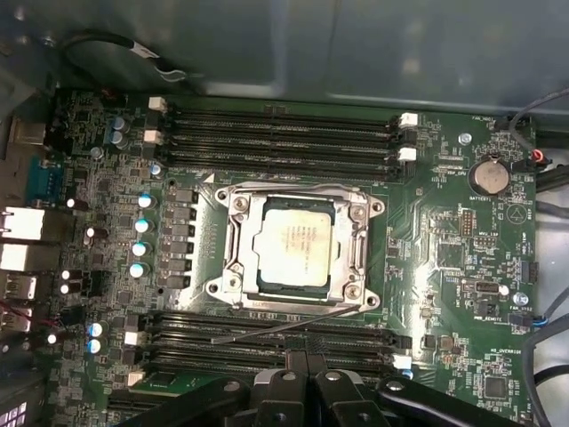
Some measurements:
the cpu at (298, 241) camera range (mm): 207
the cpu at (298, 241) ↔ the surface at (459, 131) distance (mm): 123
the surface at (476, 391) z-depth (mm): 204
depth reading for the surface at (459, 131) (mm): 220
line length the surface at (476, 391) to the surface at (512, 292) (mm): 63
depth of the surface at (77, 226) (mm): 218
